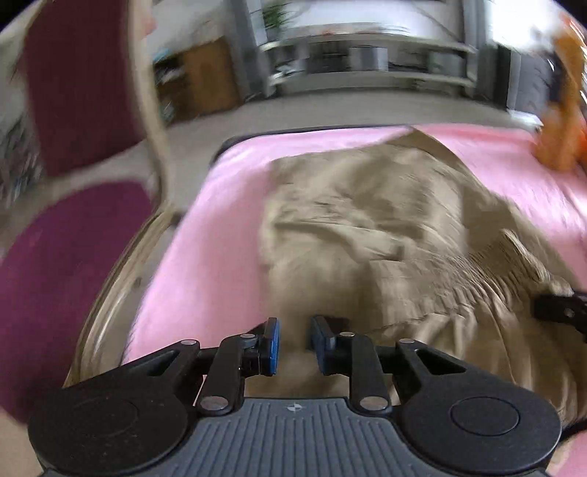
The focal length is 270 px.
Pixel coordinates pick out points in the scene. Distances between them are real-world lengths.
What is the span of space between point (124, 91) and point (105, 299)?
0.282 meters

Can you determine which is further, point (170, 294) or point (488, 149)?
point (488, 149)

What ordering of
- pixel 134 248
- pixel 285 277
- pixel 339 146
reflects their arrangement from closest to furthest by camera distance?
pixel 285 277 → pixel 134 248 → pixel 339 146

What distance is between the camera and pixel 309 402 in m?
0.063

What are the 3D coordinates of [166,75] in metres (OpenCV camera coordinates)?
(-1.033, -1.460, 1.633)

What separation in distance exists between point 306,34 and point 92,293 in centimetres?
216.6

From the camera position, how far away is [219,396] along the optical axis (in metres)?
0.063

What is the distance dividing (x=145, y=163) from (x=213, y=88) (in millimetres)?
1827

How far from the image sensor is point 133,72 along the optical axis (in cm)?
25.5

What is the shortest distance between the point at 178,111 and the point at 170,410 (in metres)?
2.376

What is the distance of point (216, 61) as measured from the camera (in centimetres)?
154.3

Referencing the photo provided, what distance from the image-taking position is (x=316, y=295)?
20.2 cm

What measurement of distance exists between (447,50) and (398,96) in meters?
0.622

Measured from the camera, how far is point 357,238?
0.223 meters

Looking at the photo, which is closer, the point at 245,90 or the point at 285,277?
the point at 285,277

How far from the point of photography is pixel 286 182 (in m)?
0.309

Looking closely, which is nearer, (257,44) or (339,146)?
(339,146)

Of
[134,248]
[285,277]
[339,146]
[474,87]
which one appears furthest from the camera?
[474,87]

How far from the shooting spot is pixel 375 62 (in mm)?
1517

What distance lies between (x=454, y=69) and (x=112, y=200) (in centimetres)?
228.0

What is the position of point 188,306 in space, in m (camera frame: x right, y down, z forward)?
(-0.100, 0.044, 0.238)

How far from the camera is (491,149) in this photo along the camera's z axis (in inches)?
14.20

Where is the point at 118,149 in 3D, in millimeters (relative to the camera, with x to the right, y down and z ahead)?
(-279, -172, 337)
